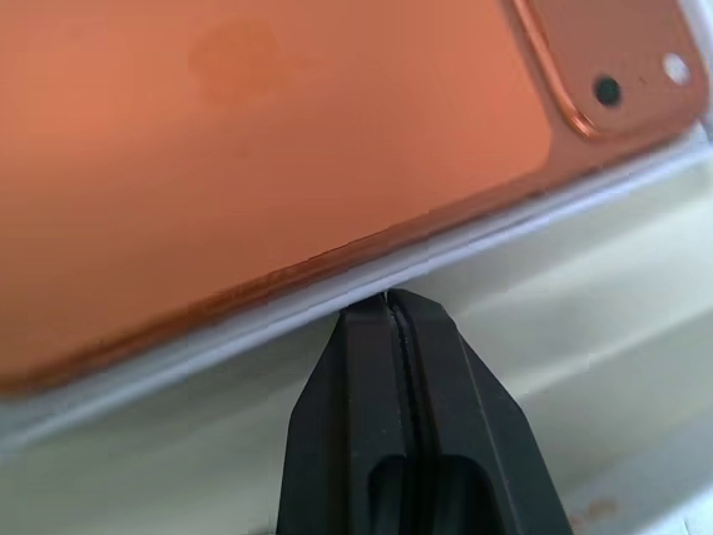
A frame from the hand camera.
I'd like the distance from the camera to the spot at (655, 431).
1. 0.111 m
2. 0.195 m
1
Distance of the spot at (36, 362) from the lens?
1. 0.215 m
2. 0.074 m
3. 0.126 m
2
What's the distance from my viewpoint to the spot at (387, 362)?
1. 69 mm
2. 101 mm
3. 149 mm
1
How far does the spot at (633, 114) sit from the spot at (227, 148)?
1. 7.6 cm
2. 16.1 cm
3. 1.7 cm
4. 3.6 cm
1
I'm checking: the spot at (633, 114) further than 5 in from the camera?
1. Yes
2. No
2
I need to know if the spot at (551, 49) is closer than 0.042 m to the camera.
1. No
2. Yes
1
